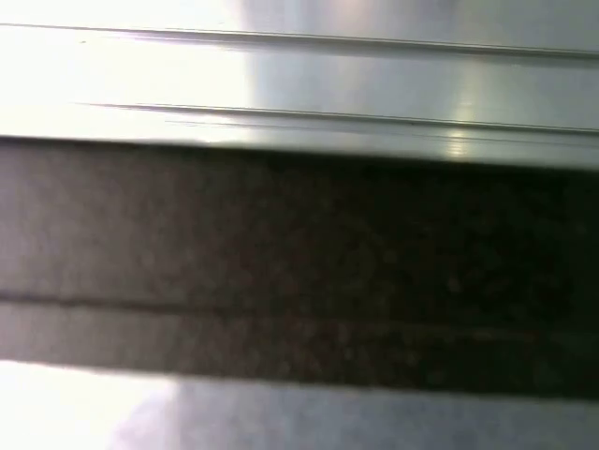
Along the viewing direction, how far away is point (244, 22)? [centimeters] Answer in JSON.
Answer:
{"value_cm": 19.0}
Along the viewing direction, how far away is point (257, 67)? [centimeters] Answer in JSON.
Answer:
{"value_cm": 19.1}
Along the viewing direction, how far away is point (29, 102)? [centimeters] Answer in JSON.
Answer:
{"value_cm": 19.6}
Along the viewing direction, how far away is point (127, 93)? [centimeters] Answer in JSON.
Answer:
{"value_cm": 19.4}
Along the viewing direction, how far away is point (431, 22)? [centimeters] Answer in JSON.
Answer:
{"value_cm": 18.7}
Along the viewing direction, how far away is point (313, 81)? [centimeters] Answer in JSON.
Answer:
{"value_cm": 19.1}
